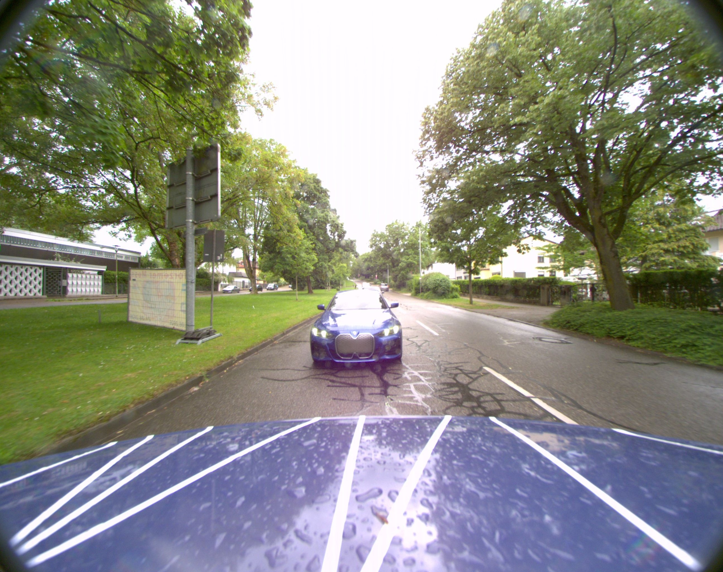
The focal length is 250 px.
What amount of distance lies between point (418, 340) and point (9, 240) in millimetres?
38125

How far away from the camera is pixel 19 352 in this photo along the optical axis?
543 cm

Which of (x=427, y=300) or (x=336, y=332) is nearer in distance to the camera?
(x=336, y=332)

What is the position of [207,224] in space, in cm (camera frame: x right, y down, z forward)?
(-419, -174, 687)

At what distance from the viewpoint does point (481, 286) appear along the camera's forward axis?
81.0 ft

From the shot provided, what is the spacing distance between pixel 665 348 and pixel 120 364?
11787mm

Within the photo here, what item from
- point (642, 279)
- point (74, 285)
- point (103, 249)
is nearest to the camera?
point (642, 279)

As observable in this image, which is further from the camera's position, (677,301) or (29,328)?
(677,301)

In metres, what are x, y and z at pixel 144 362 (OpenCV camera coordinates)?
(-4.39, 1.47, 5.10)

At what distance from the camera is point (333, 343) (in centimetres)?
450

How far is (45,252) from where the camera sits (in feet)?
85.4

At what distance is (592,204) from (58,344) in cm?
1513

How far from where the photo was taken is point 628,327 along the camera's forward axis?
691cm

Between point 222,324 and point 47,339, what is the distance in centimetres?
408

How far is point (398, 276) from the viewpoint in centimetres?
4392

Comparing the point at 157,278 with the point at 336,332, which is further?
the point at 157,278

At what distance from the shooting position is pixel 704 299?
904cm

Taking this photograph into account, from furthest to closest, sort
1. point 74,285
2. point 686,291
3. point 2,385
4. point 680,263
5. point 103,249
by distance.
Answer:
point 103,249 → point 74,285 → point 680,263 → point 686,291 → point 2,385

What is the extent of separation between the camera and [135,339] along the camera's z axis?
22.2 feet

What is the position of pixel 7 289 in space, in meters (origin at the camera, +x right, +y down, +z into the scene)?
(-26.56, 0.06, 18.99)

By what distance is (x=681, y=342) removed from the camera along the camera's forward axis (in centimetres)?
568

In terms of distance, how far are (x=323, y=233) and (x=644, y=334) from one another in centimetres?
2684

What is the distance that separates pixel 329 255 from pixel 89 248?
1129 inches
